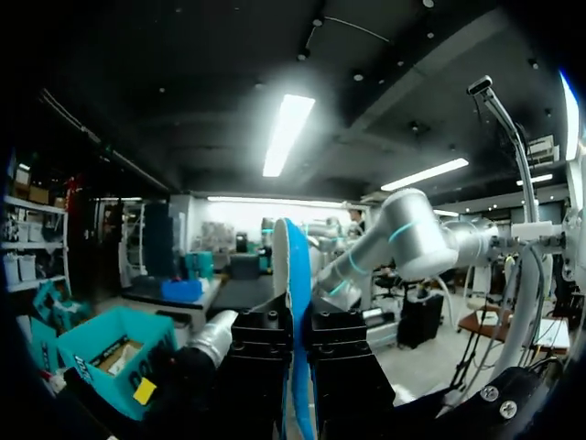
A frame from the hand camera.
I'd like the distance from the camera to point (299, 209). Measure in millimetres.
5629 millimetres
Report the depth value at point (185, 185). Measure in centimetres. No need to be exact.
476 centimetres
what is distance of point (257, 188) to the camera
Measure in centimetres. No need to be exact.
507 centimetres
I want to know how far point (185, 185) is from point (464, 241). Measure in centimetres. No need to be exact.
582 centimetres
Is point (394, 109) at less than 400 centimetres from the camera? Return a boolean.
True
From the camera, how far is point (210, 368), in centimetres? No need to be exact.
26 centimetres
